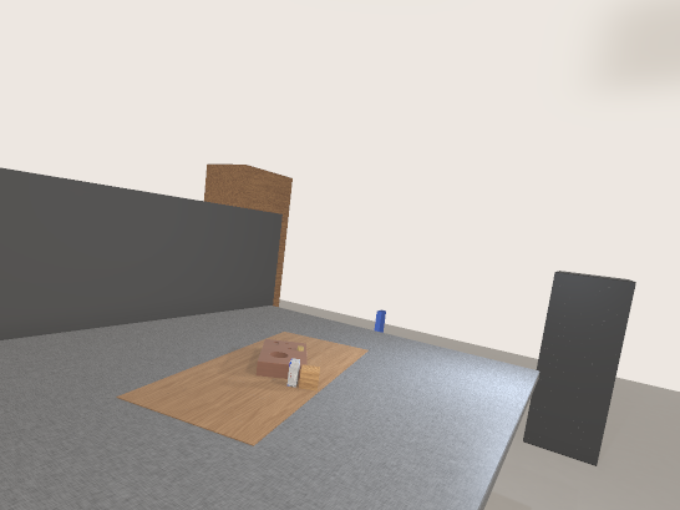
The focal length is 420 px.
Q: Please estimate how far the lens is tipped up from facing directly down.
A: ~88 degrees.
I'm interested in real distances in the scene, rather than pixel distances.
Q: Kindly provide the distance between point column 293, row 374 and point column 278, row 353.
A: ~138 mm.
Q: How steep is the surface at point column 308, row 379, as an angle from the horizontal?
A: ~90 degrees.
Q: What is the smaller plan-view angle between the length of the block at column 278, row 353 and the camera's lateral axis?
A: ~85 degrees.
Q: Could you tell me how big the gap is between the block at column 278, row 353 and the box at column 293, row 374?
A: ~20 mm.
